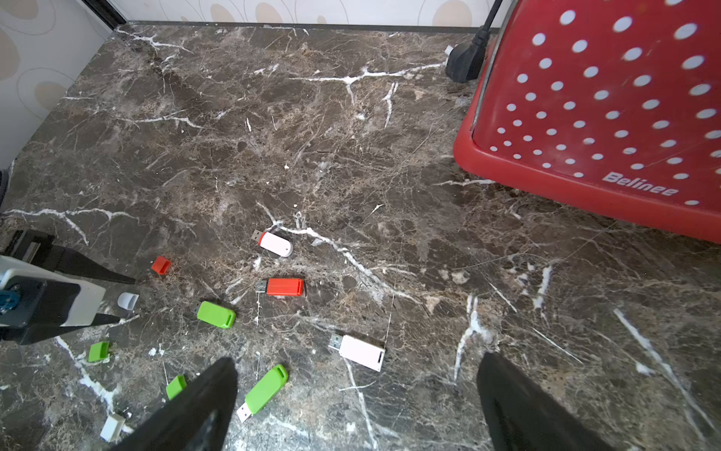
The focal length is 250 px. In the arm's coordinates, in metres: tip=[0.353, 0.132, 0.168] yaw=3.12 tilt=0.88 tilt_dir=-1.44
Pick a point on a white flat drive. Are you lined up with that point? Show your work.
White flat drive: at (361, 352)
Spot straight below the gripper: (392, 350)
Offset right in the image: about -0.028 m
Offset up in the image: about -0.002 m
Image right, in the arm's axes = (cos(yaw), sin(yaw)) = (cos(3.12), sin(3.12)) = (-1.000, 0.022)
Image up, in the arm's axes = (-sin(yaw), cos(yaw)) = (-0.022, -1.000)
Move = offset right * image right + offset up * image up = -0.028 * (-1.000, 0.022) + (-0.002) * (-0.022, -1.000) = (0.028, 0.001) m
New position = tip + move = (0.353, 0.132) + (0.028, 0.001) = (0.381, 0.133) m
Distance to move = sqrt(0.028^2 + 0.001^2) = 0.028 m
Lined up (within 0.02 m)? 0.028 >= 0.02, so no
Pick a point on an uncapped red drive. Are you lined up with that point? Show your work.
Uncapped red drive: at (284, 286)
Spot straight below the gripper: (392, 350)
Offset right in the image: about -0.112 m
Offset up in the image: about 0.057 m
Image right, in the arm's axes = (cos(yaw), sin(yaw)) = (cos(3.12), sin(3.12)) = (-1.000, 0.022)
Image up, in the arm's axes = (-sin(yaw), cos(yaw)) = (-0.022, -1.000)
Move = offset right * image right + offset up * image up = -0.112 * (-1.000, 0.022) + 0.057 * (-0.022, -1.000) = (0.111, -0.059) m
New position = tip + move = (0.353, 0.132) + (0.111, -0.059) = (0.464, 0.073) m
Distance to move = sqrt(0.111^2 + (-0.059)^2) = 0.126 m
Lined up (within 0.02 m)? 0.126 >= 0.02, so no
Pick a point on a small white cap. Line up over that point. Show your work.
Small white cap: at (111, 427)
Spot straight below the gripper: (392, 350)
Offset right in the image: about -0.294 m
Offset up in the image: about -0.072 m
Image right, in the arm's axes = (cos(yaw), sin(yaw)) = (cos(3.12), sin(3.12)) = (-1.000, 0.022)
Image up, in the arm's axes = (-sin(yaw), cos(yaw)) = (-0.022, -1.000)
Move = offset right * image right + offset up * image up = -0.294 * (-1.000, 0.022) + (-0.072) * (-0.022, -1.000) = (0.296, 0.066) m
New position = tip + move = (0.353, 0.132) + (0.296, 0.066) = (0.649, 0.198) m
Distance to move = sqrt(0.296^2 + 0.066^2) = 0.303 m
Lined up before moving (within 0.02 m)? 0.303 >= 0.02, so no
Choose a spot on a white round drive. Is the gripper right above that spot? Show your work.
White round drive: at (276, 243)
Spot straight below the gripper: (392, 350)
Offset right in the image: about -0.128 m
Offset up in the image: about 0.103 m
Image right, in the arm's axes = (cos(yaw), sin(yaw)) = (cos(3.12), sin(3.12)) = (-1.000, 0.022)
Image up, in the arm's axes = (-sin(yaw), cos(yaw)) = (-0.022, -1.000)
Move = offset right * image right + offset up * image up = -0.128 * (-1.000, 0.022) + 0.103 * (-0.022, -1.000) = (0.126, -0.106) m
New position = tip + move = (0.353, 0.132) + (0.126, -0.106) = (0.479, 0.026) m
Distance to move = sqrt(0.126^2 + (-0.106)^2) = 0.165 m
Lined up (within 0.02 m)? 0.165 >= 0.02, so no
